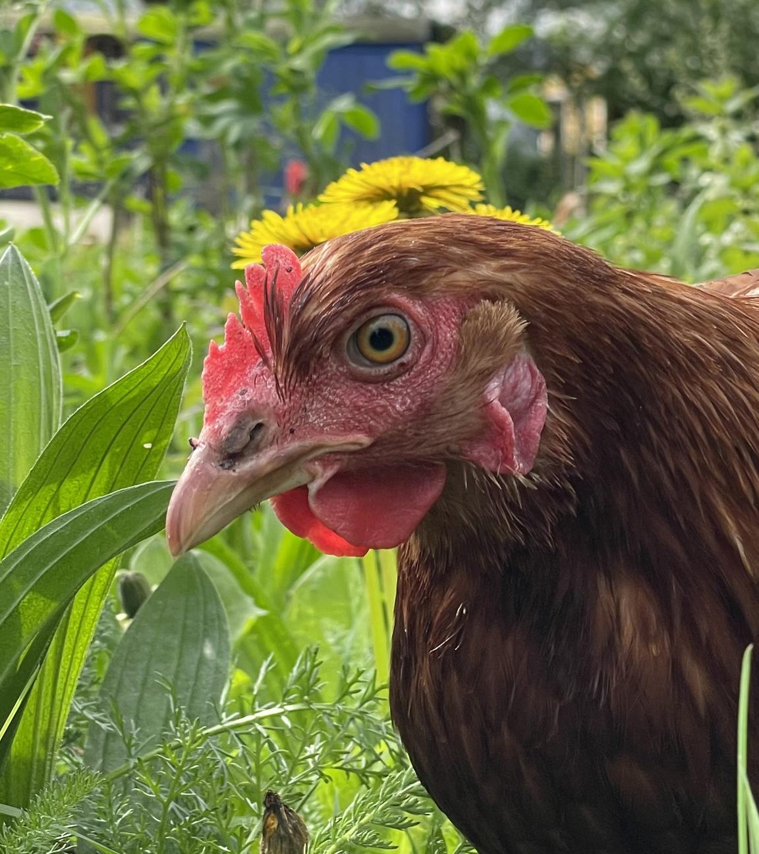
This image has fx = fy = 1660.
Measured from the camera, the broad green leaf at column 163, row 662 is 29.8cm away.
